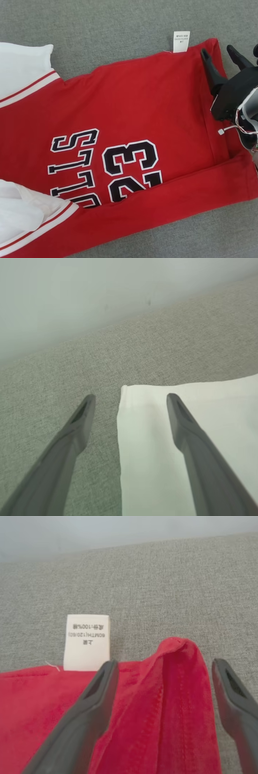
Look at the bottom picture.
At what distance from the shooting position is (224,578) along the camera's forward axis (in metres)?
0.165

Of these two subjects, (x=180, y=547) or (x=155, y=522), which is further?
(x=155, y=522)

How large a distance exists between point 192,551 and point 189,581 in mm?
44

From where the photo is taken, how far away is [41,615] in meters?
0.188

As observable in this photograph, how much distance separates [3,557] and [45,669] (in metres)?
0.370

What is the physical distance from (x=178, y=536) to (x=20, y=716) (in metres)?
0.345

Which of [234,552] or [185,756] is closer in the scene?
[185,756]

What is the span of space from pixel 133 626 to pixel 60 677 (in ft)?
0.177

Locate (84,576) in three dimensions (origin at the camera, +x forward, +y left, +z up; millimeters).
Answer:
(209, 36, 57)

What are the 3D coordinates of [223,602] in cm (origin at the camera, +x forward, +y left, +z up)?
(15.0, -6.3, 2.9)

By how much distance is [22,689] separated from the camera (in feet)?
0.482

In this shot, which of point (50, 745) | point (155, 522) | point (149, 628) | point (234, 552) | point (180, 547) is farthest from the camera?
point (155, 522)

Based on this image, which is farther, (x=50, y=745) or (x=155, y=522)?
(x=155, y=522)

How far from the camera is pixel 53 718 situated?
130mm

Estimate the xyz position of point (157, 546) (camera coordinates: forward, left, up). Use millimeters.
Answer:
(218, -26, 90)

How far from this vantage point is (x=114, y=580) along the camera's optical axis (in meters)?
0.196

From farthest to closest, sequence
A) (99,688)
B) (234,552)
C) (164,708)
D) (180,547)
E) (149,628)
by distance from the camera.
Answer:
(180,547) > (234,552) > (149,628) > (164,708) > (99,688)

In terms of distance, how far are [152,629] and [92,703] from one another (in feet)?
0.252

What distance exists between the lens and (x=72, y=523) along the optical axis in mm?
384

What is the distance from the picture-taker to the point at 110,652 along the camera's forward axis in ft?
0.480

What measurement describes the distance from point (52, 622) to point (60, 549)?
0.932ft

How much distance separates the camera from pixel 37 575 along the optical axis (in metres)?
0.231

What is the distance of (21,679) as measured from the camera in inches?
6.01
